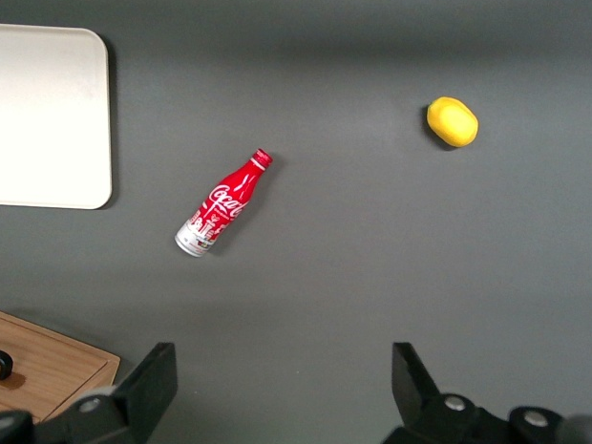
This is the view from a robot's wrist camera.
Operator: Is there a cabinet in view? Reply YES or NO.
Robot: YES.
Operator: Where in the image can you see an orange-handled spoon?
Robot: The camera can't see the orange-handled spoon from here.
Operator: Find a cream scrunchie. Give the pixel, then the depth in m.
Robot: I'd need a view that shows the cream scrunchie, and this one doesn't.
